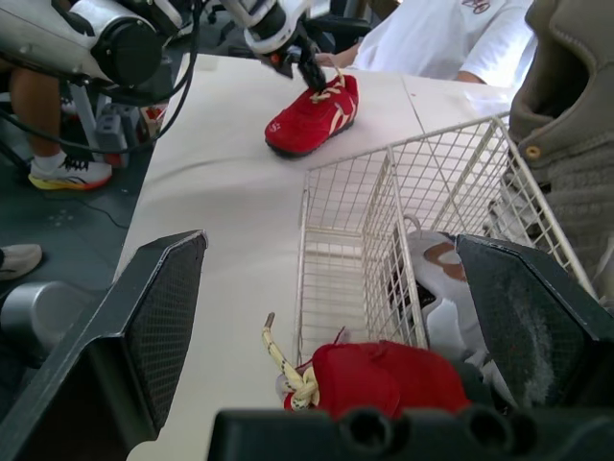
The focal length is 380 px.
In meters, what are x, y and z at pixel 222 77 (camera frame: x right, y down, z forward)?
(-0.135, -0.249, 0.592)

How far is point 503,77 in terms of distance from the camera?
0.79m

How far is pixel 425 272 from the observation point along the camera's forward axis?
23.3 centimetres

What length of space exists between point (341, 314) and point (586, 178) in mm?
210

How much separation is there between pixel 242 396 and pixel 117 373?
24.9 cm

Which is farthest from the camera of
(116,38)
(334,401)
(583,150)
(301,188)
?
(301,188)

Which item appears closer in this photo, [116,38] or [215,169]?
[116,38]

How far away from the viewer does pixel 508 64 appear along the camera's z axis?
78.7cm

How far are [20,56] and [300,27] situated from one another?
0.28 metres

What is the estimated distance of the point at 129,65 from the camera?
1.072 ft

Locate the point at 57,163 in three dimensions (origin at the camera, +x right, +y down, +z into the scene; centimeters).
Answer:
(-82.8, -23.5, 123.4)

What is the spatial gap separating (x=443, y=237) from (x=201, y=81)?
1.528 feet

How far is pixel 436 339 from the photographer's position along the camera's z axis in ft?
0.64

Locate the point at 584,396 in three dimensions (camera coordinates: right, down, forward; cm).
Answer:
(4.6, 2.7, 6.1)

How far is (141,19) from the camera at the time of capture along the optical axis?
0.32m

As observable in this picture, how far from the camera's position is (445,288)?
8.42 inches

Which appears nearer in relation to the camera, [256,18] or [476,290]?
[476,290]

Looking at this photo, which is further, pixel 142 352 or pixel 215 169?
pixel 215 169

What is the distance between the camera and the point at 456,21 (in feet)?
2.83

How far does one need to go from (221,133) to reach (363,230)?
241mm

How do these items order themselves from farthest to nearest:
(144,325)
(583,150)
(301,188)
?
(301,188), (583,150), (144,325)

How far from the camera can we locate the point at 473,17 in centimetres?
84.1

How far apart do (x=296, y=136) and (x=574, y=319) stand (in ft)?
1.42
